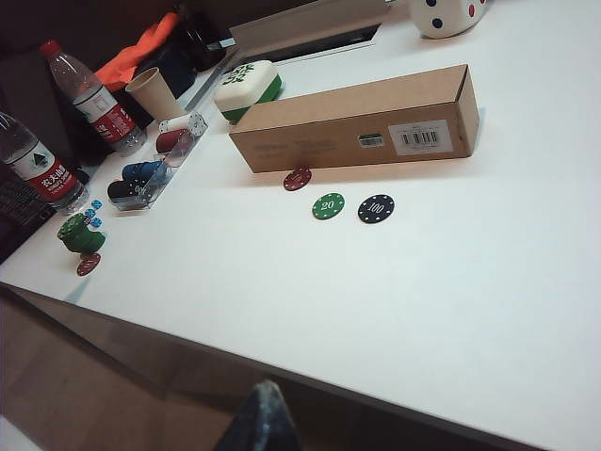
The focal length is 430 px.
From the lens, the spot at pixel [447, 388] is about 11.5 in away.
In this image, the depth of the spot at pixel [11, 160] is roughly 26.4 in.
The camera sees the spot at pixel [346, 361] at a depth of 13.4 in.
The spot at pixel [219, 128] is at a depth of 29.4 in.
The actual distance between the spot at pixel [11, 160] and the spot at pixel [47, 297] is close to 8.9 in.
